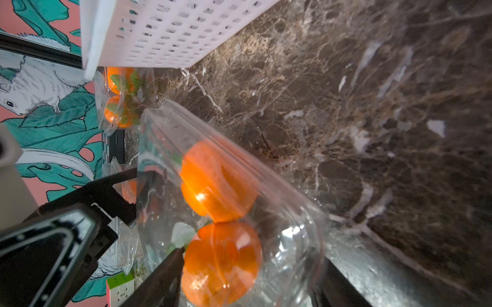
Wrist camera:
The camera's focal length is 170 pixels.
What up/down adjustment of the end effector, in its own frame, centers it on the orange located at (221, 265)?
Down: 3 mm.
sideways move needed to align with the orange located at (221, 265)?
Left: 13 mm.
